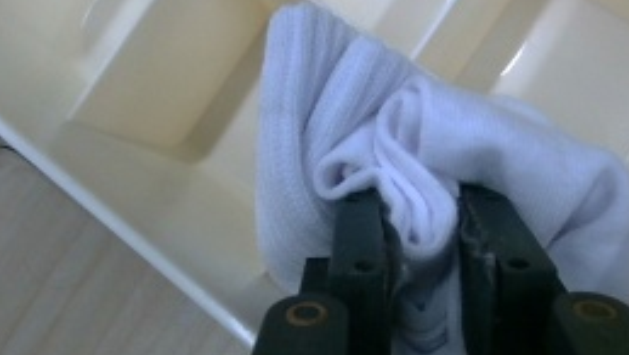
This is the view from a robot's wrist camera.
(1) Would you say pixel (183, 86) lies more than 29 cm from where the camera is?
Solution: No
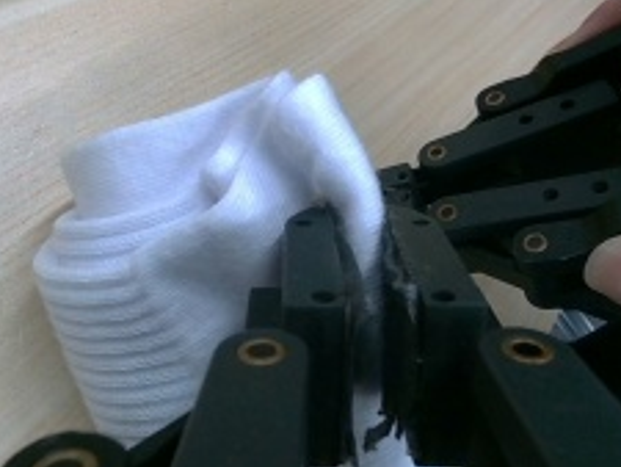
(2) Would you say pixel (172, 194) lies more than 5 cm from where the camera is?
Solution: Yes
